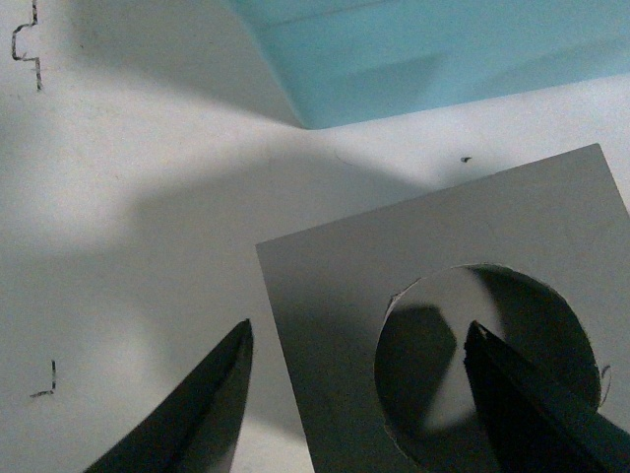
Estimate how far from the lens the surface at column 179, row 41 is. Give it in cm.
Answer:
19.8 cm
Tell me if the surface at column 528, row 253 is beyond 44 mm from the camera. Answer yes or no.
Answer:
Yes
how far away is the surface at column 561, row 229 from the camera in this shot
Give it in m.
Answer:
0.093 m
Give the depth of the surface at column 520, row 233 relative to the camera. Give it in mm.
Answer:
94 mm
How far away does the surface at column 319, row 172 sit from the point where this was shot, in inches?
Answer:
7.2 in
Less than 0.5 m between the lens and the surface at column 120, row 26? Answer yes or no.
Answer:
Yes
